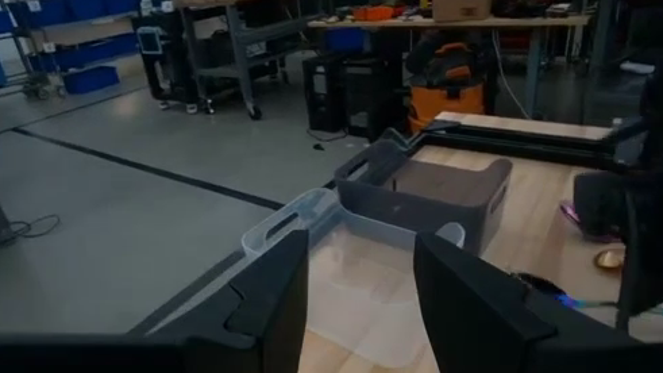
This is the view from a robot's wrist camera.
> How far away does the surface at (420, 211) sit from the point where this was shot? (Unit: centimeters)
49.9 cm from the camera.
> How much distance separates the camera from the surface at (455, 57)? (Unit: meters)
Its depth is about 2.664 m.
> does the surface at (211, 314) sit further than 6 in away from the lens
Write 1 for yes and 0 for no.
0
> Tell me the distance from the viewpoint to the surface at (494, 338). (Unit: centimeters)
The surface at (494, 338) sits about 6.8 cm away.
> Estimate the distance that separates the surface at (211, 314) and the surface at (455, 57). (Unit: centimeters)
I'd say 283.1 cm.
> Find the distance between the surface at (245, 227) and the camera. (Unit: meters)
2.222 m.
